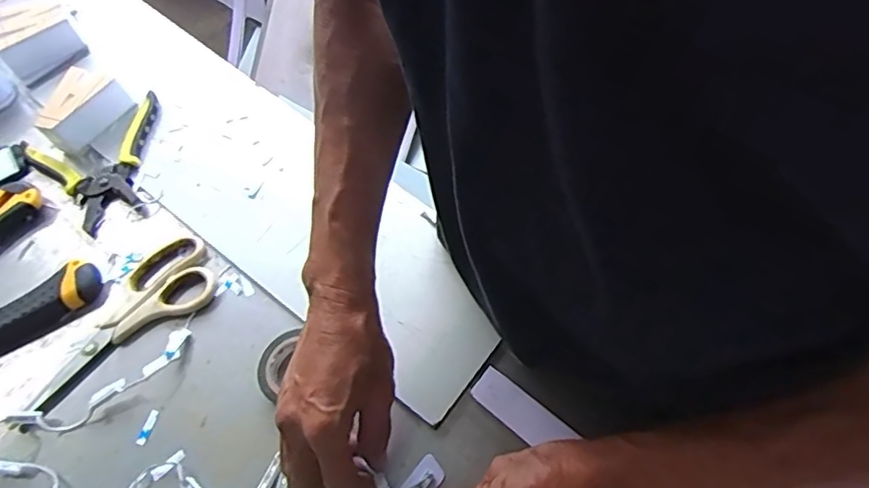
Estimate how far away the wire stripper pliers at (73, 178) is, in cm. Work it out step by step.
Opposite edges: (19, 155), (158, 100)
Actual size across the line of sight ≈ 15.4 cm
Apparent size = sqrt((158 - 19)^2 + (155 - 100)^2) = 149 px
Focal length ≈ 560 px
Distance from the camera = focal length * actual size / apparent size = 560 * 15.4 / 149 = 57.9 cm
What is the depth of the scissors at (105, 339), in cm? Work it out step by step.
Opposite edges: (28, 407), (202, 240)
Actual size across the line of sight ≈ 21.1 cm
Apparent size = sqrt((202 - 28)^2 + (407 - 240)^2) = 241 px
Distance from the camera = focal length * actual size / apparent size = 560 * 21.1 / 241 = 49.0 cm
